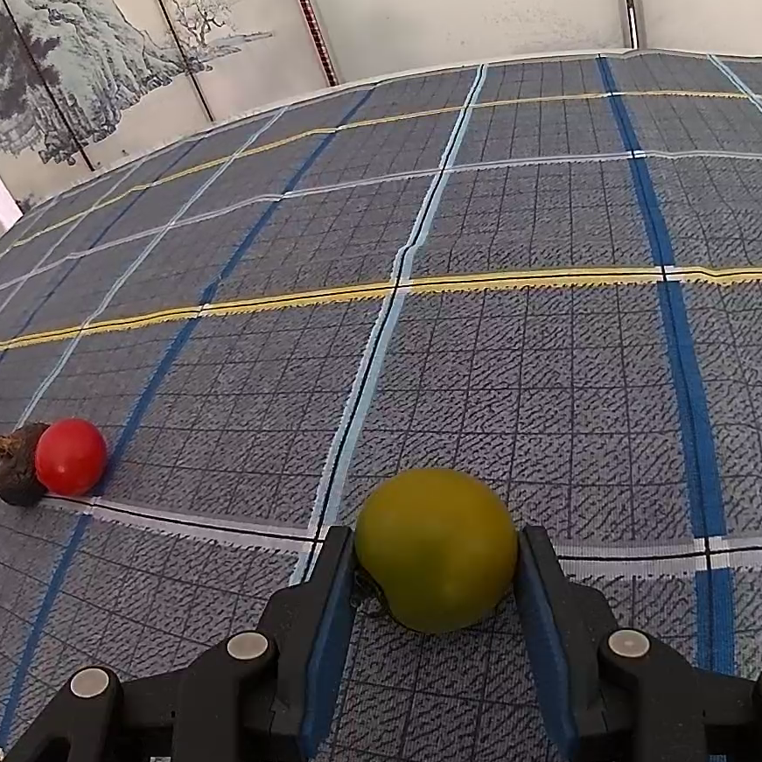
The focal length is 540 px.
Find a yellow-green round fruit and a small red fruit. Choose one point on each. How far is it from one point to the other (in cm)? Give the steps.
Yellow-green round fruit: pixel (436, 551), depth ≈ 10.8 cm
Small red fruit: pixel (71, 455), depth ≈ 16.8 cm
Gap in the image plane ≈ 13.7 cm
Depth gap = 16.8 - 10.8 = 6.0 cm
Total distance = √(gap in the image plane² + depth gap²) = √(13.7² + 6.0²) = 15.0 cm
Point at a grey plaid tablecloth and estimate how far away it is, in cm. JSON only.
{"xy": [703, 381], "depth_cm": 14.9}
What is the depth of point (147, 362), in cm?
22.8
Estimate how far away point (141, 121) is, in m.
1.094
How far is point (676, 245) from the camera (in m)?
0.192
